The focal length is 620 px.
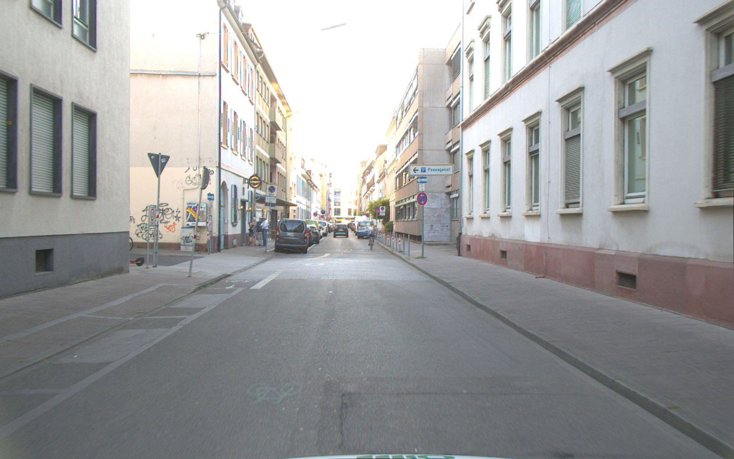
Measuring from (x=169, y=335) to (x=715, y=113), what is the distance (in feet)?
28.0

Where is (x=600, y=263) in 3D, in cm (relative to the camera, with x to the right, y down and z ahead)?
(478, 76, 1298)

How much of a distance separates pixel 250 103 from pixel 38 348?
1289 inches

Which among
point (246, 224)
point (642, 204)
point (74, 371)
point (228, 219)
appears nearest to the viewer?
point (74, 371)

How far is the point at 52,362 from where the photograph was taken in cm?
724

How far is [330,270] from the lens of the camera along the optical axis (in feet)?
67.1

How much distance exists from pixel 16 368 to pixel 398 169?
5719 centimetres

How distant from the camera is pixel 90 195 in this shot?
1514 cm

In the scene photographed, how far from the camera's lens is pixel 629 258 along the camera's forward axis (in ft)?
38.2

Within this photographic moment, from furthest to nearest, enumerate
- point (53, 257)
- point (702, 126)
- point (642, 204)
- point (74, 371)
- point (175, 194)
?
point (175, 194) → point (53, 257) → point (642, 204) → point (702, 126) → point (74, 371)

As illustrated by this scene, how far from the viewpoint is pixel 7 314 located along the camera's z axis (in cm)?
991

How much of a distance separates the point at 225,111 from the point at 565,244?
2147cm

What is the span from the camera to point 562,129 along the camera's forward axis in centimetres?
1545

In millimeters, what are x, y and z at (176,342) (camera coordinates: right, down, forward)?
(-2583, 1456, 8102)

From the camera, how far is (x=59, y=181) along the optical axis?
13.2 meters

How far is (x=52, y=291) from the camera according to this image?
41.8ft

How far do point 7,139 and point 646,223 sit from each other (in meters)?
11.8

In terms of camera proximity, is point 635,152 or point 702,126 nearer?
point 702,126

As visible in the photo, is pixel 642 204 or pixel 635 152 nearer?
pixel 642 204

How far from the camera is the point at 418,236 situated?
161ft

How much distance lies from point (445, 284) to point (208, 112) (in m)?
17.4

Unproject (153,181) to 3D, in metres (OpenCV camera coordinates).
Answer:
(-10.41, -2.01, 29.20)

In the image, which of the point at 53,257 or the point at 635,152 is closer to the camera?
the point at 635,152
